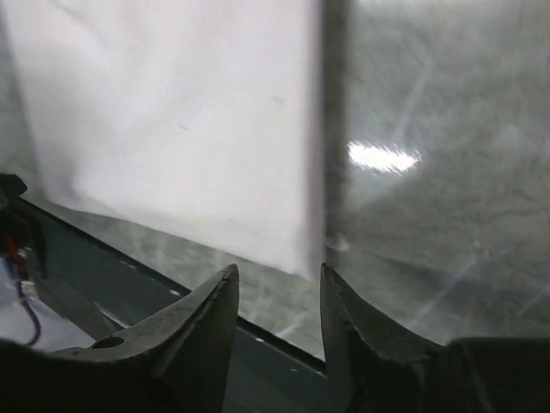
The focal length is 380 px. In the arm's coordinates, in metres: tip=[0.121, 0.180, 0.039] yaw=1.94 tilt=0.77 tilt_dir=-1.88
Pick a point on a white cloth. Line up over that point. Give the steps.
White cloth: pixel (173, 110)
Going straight down, the gripper lands at: (329, 241)
Error right in the image ≈ -0.095 m
Error up in the image ≈ 0.053 m
Image right, in the arm's axes = (cos(yaw), sin(yaw)) = (cos(1.94), sin(1.94)) = (-0.361, 0.933)
Image up, in the arm's axes = (-sin(yaw), cos(yaw)) = (-0.933, -0.361)
Move = error right * image right + error up * image up = -0.095 * (-0.361, 0.933) + 0.053 * (-0.933, -0.361) = (-0.015, -0.108) m
Target = tip + move = (0.121, 0.180) + (-0.015, -0.108) = (0.106, 0.072) m
Distance to move = sqrt((-0.015)^2 + (-0.108)^2) = 0.109 m
Lined up before moving (within 0.02 m)? 0.109 >= 0.02, so no
